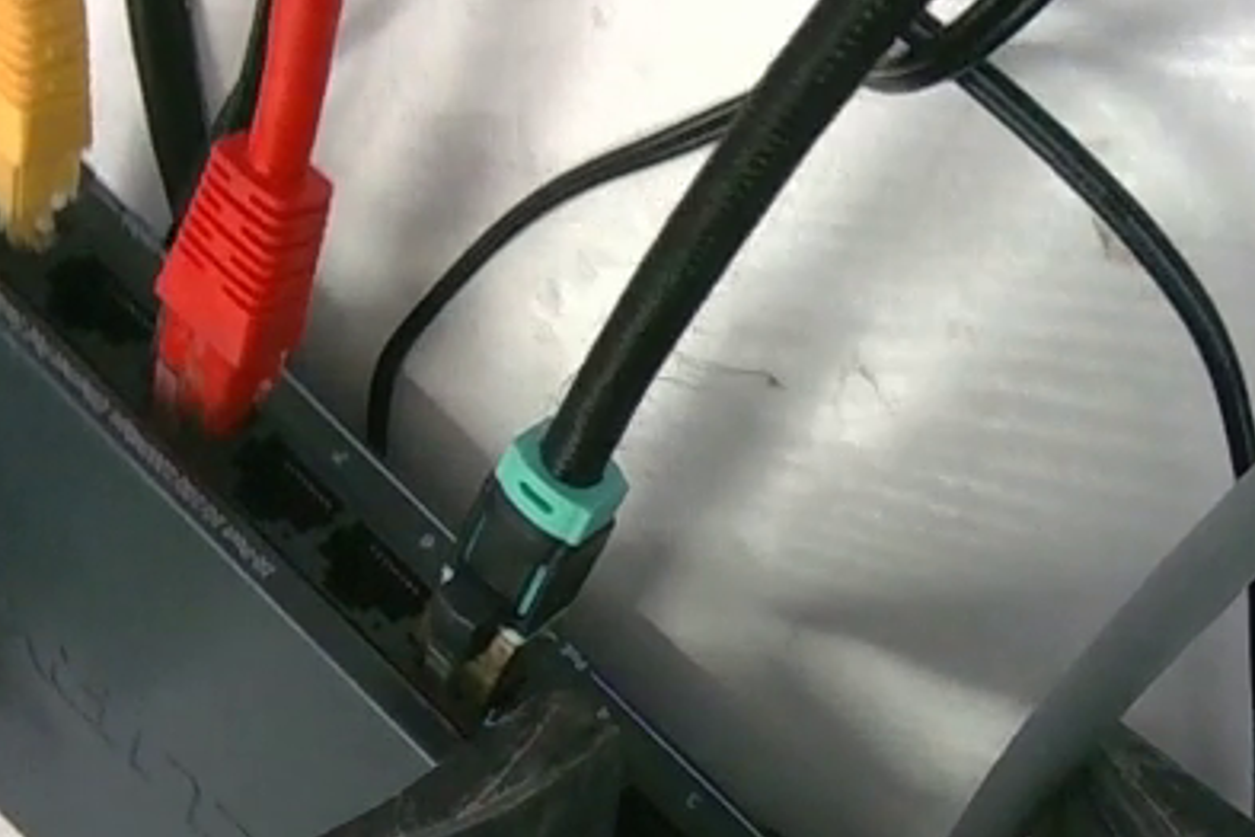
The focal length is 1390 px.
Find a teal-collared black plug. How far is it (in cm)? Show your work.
Pixel: (525, 547)
Endpoints: (458, 541), (573, 598)
Span in the image = √((573 − 458)² + (598 − 541)²) = 128 px
Real span ≈ 1.3 cm
Depth = focal length × real span ÷ span in the image = 1390 × 1.3 ÷ 128 = 14.1 cm
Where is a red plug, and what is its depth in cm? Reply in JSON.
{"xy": [234, 285], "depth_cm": 14.6}
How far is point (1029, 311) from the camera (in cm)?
13.5
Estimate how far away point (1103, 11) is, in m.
0.121
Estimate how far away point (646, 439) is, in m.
0.163
